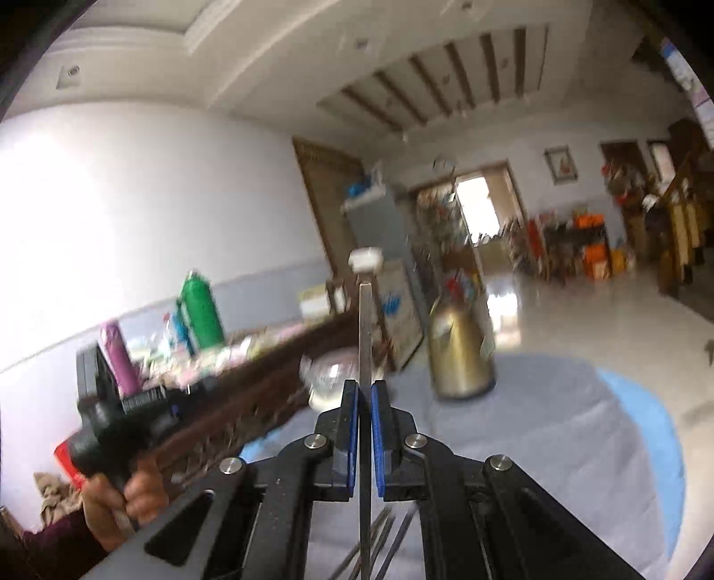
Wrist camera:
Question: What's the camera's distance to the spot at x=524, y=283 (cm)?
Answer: Somewhere near 382.8 cm.

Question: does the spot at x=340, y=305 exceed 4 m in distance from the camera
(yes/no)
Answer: No

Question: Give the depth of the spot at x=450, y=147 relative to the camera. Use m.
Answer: Close to 3.808 m.

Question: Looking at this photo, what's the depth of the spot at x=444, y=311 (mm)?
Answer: 575 mm.

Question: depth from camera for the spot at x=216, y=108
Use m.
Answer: Maybe 1.648 m.

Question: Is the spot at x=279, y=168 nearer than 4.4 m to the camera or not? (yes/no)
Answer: Yes

